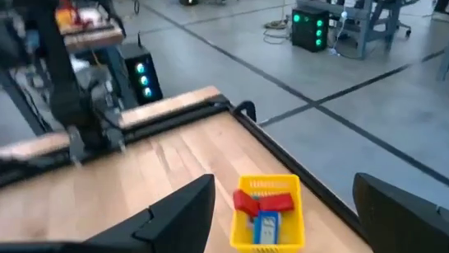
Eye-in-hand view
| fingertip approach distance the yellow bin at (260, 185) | 14 in |
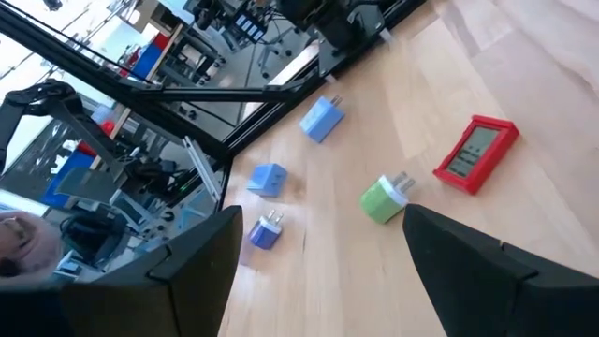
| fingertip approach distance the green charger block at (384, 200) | 6 in |
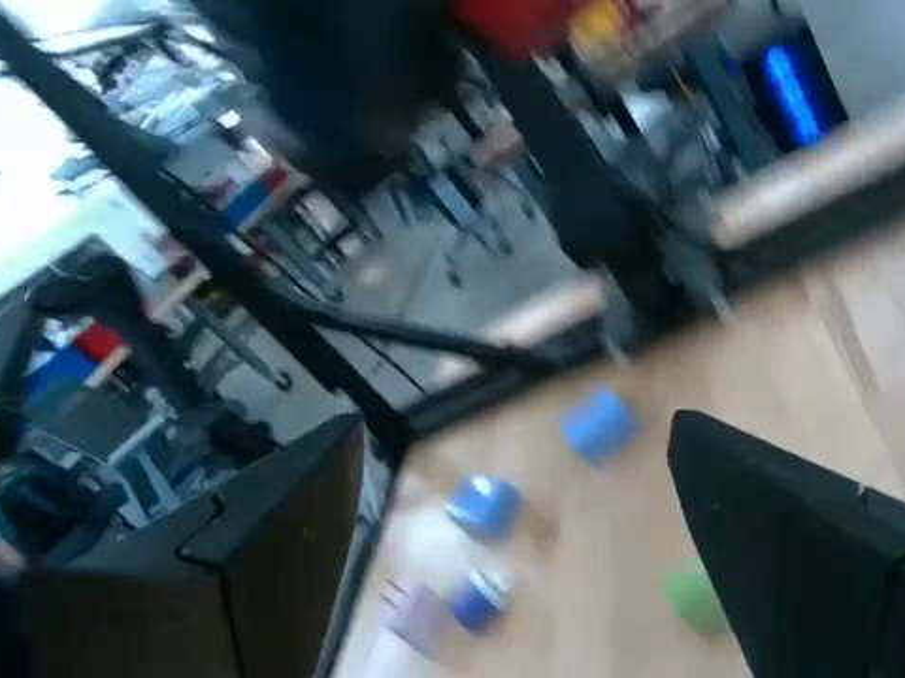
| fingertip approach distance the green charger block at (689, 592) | 7 in |
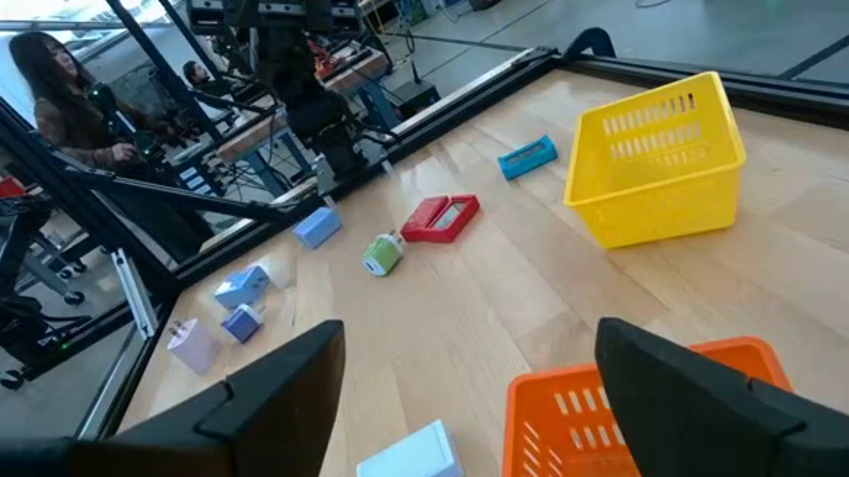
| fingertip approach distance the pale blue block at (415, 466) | 5 in |
